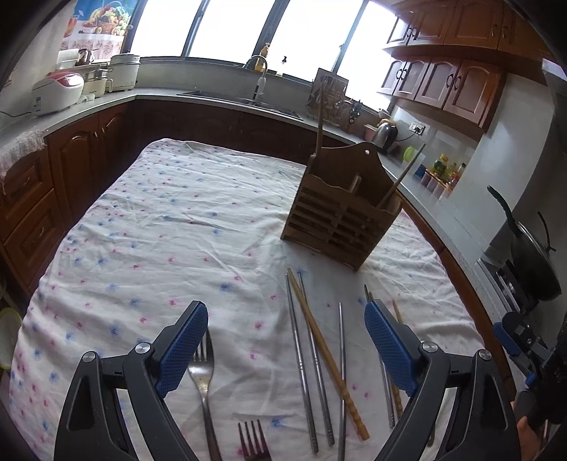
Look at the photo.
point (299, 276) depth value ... 0.36 m.
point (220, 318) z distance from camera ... 0.25 m.
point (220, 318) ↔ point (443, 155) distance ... 1.61 m.
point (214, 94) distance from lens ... 1.36 m.
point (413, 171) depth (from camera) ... 1.22 m.
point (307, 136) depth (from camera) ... 1.24 m.
